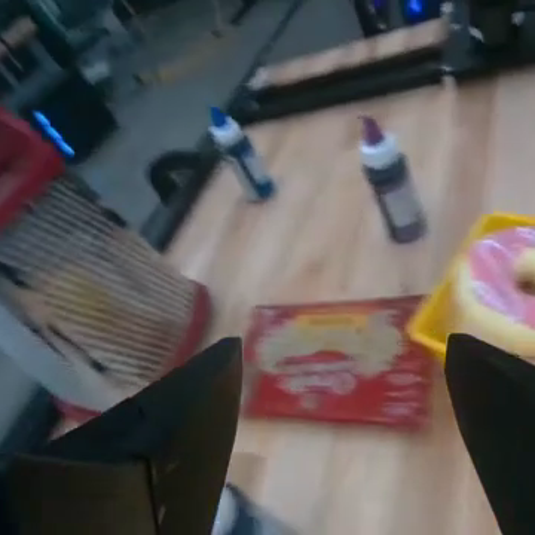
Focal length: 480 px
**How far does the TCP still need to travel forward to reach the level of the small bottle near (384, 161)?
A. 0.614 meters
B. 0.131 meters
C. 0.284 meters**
C

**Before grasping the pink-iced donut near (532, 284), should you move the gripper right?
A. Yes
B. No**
A

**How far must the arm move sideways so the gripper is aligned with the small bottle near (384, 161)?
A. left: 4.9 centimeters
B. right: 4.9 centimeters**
B

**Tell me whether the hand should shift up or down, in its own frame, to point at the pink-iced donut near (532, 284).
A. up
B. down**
B

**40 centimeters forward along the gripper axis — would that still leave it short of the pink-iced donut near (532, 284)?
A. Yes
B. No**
B

